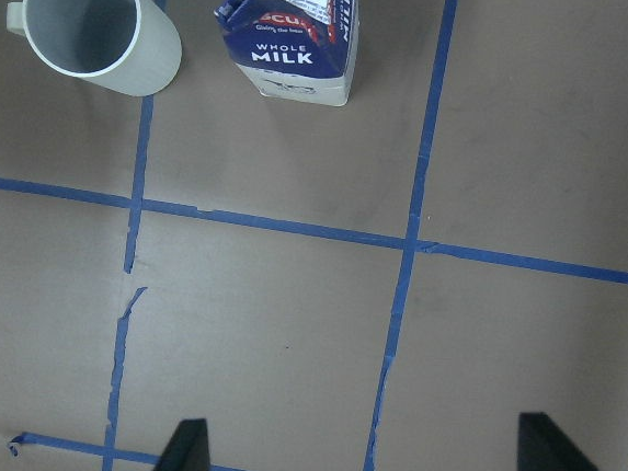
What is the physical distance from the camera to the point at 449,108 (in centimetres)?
42.9

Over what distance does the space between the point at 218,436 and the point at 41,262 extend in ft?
0.753

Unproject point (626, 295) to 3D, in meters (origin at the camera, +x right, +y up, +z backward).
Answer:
(0.274, -0.052, -0.436)

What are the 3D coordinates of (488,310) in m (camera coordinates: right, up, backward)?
(0.155, -0.067, -0.445)

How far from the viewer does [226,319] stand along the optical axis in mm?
463

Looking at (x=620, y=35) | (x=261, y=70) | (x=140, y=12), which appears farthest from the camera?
(x=620, y=35)

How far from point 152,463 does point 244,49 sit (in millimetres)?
393

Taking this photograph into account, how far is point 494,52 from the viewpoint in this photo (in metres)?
0.422

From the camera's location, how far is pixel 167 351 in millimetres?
470

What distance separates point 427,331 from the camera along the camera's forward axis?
45.1 centimetres

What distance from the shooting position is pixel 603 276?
43.5 centimetres

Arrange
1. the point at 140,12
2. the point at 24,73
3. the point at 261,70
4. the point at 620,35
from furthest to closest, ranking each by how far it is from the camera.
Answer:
the point at 24,73 → the point at 620,35 → the point at 140,12 → the point at 261,70

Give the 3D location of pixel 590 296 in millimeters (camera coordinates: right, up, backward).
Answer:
(242, -53, -438)

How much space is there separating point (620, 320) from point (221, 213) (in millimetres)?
365

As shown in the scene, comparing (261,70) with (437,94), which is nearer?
(261,70)

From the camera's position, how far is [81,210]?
1.513 feet

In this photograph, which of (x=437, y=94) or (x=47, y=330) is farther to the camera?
(x=47, y=330)

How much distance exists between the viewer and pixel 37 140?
1.500 ft

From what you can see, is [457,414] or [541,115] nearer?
[541,115]

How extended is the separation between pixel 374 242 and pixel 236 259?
124 mm

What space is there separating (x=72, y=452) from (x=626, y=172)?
566 mm

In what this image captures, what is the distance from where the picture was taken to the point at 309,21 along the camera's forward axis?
9.82 inches

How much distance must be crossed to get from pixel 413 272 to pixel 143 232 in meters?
0.245
